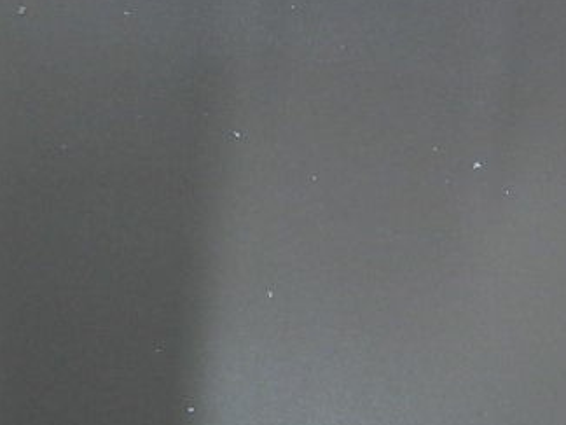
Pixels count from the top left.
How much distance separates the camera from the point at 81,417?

Around 35.4 centimeters.

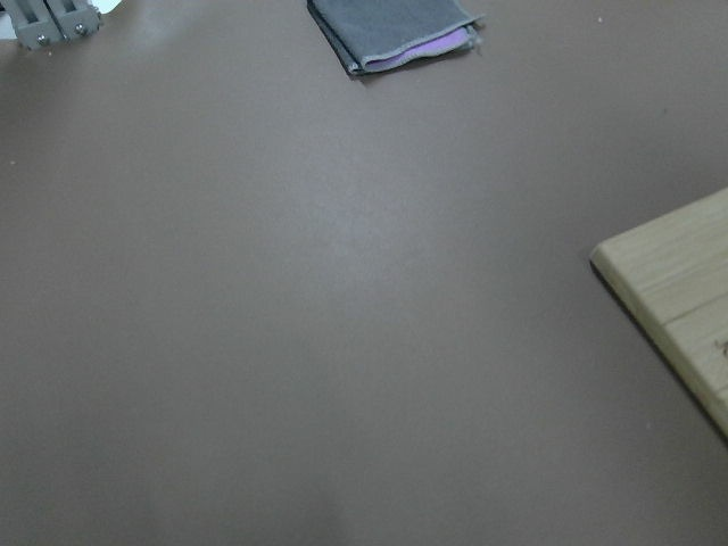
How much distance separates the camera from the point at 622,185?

Around 38.6 centimeters.

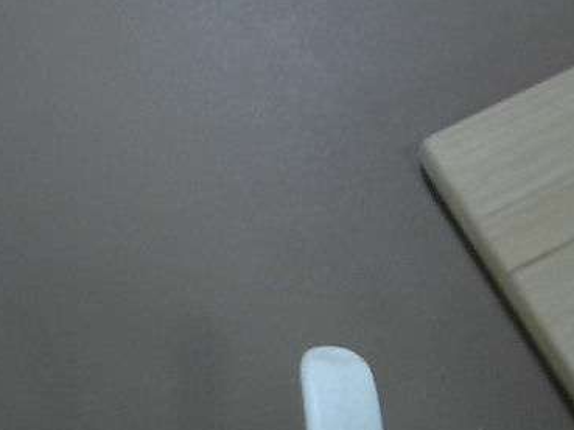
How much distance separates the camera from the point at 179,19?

Around 33.5 centimeters.

